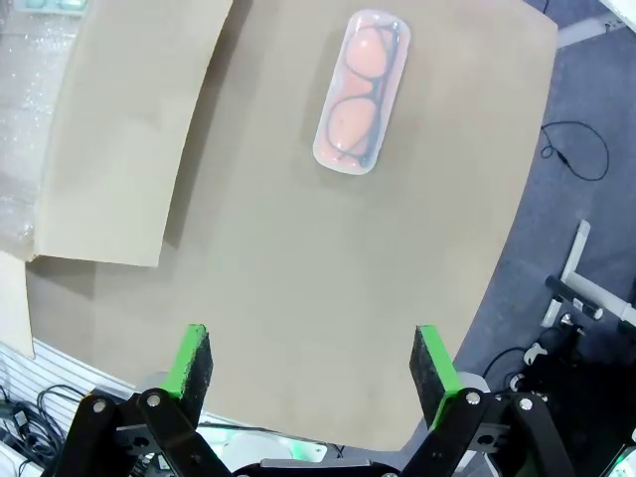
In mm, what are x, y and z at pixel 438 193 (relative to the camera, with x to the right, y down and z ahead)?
(123, -53, 351)

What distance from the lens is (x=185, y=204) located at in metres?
0.352

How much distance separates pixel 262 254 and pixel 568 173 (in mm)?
1335

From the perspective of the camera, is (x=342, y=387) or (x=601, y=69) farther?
(x=601, y=69)

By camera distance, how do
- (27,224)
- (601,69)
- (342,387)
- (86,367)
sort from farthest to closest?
(601,69) > (86,367) > (342,387) > (27,224)

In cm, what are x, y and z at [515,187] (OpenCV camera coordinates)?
(21.5, -6.3, 34.9)

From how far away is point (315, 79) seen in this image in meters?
0.324

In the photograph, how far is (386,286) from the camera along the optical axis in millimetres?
375

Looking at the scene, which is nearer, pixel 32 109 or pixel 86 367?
pixel 32 109

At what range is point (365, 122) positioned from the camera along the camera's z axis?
329 mm

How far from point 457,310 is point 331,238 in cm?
16.7

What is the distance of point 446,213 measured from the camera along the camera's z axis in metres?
0.356

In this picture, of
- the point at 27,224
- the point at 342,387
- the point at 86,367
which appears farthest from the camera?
the point at 86,367

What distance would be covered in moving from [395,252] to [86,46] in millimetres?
356

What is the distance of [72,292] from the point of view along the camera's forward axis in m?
0.378

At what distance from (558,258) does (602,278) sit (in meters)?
0.323

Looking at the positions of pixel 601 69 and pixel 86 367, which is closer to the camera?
pixel 86 367

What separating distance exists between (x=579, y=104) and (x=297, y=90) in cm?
136.8

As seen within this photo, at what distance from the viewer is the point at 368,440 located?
431 millimetres

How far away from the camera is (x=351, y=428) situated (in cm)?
42.5

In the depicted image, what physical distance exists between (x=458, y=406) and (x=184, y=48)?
0.328 metres

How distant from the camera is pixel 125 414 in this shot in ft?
0.284

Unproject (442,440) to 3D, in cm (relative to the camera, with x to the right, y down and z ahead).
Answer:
(3.1, 4.9, 7.7)
